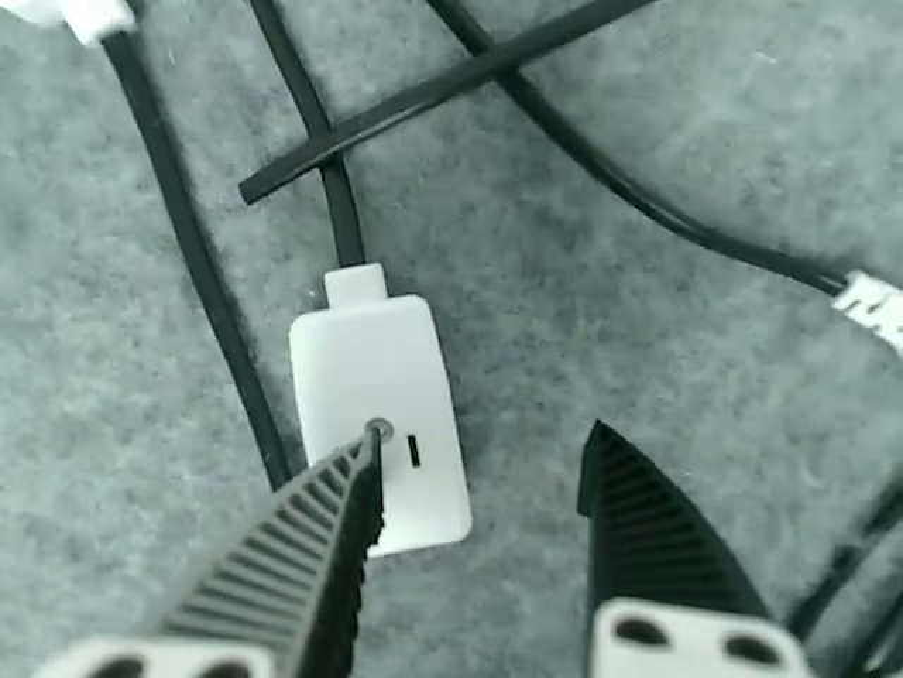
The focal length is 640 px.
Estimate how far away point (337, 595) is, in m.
0.09
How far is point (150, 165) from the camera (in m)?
0.13
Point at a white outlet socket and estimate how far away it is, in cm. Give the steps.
Position in the image: (370, 382)
Edges: (349, 268), (401, 551)
Size in pixels = sqrt((401 - 349)^2 + (551 - 268)^2) = 288 px
True size: about 6.1 cm
Distance = focal length * true size / size in pixels = 640 * 6.1 / 288 = 13.6 cm
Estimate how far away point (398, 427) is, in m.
0.13
